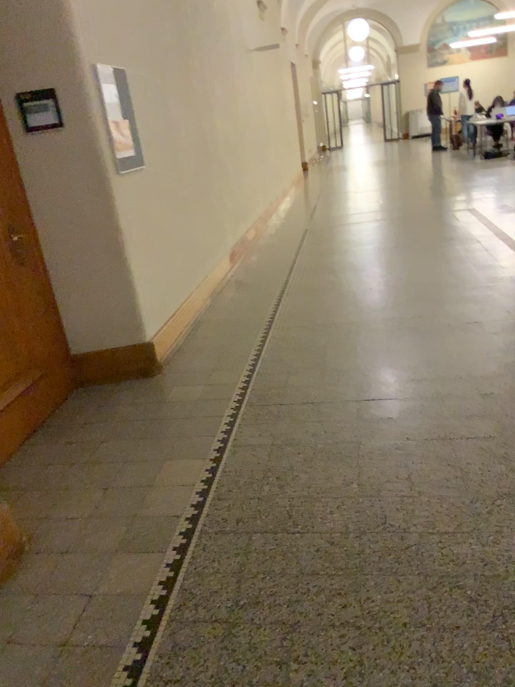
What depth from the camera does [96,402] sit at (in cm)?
336

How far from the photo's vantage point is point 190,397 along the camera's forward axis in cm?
325

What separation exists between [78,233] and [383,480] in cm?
223

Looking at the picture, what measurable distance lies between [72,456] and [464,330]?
96.1 inches

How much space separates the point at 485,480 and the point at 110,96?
298 centimetres

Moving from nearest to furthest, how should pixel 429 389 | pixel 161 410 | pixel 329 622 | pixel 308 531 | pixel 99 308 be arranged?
pixel 329 622 → pixel 308 531 → pixel 429 389 → pixel 161 410 → pixel 99 308

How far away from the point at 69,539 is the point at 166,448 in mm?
669

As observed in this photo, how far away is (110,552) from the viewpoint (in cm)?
209

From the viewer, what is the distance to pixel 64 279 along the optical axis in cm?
343

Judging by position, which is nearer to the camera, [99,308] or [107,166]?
[107,166]

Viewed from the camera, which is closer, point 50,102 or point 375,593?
point 375,593

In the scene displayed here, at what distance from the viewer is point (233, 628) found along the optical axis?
170 centimetres

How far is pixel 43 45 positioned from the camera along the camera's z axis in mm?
3004

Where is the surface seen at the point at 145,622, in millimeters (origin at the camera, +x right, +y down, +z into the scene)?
(-347, 893, 1770)

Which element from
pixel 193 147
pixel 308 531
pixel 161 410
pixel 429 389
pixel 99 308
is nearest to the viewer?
pixel 308 531

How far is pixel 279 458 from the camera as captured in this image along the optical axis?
2.54 metres

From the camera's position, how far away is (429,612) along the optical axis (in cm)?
165

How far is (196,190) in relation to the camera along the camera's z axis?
4.98m

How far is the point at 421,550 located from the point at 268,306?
2.89m

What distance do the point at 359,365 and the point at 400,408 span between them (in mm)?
566

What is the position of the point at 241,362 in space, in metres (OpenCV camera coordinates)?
(-0.09, 0.17, 3.62)

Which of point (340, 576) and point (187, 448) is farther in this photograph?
point (187, 448)

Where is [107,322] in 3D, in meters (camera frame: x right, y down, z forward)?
(-0.93, -0.09, 3.55)
